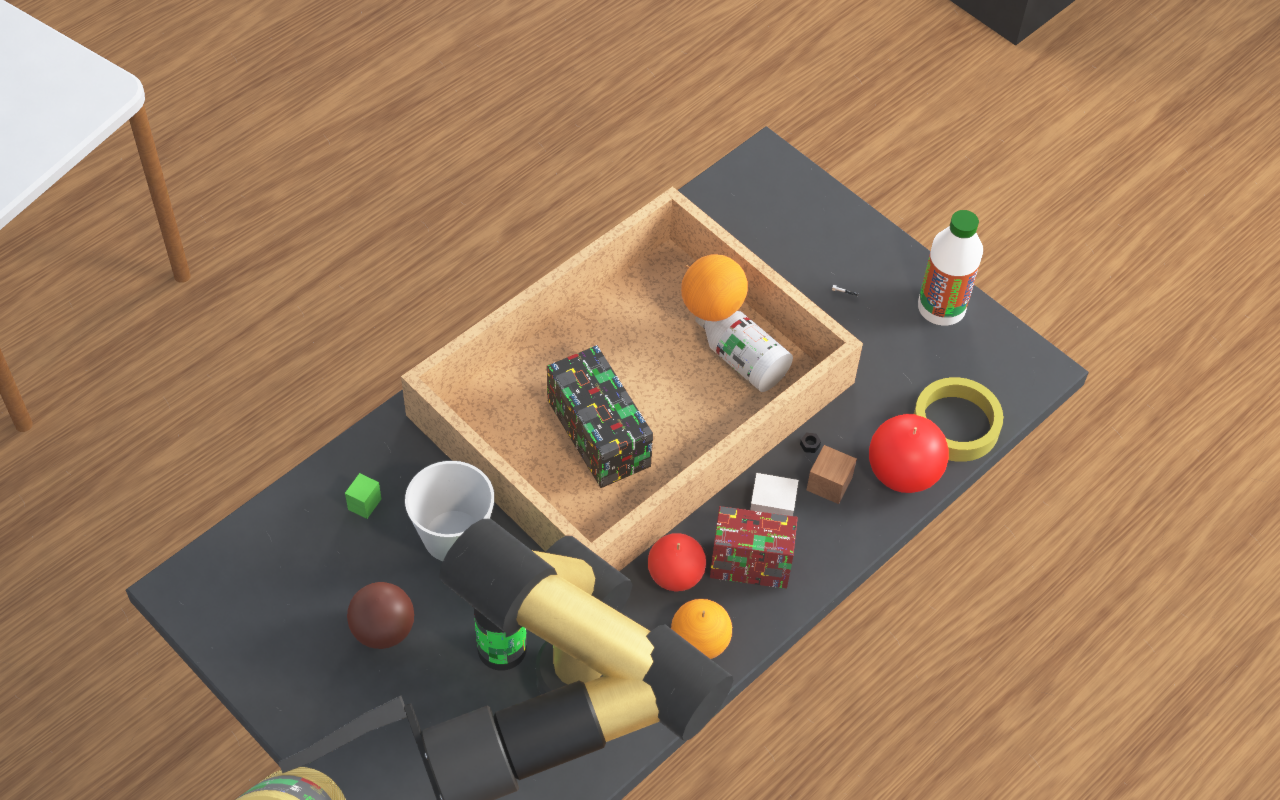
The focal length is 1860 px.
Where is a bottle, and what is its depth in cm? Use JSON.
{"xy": [748, 350], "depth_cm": 203.9}
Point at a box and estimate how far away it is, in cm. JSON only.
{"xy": [599, 416], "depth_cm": 196.2}
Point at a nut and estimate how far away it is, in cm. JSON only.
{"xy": [810, 438], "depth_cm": 203.4}
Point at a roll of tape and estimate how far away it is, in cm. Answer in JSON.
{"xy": [974, 396], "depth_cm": 206.3}
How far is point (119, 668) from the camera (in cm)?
280.1
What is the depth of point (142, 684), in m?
2.787
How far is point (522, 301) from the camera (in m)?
2.040
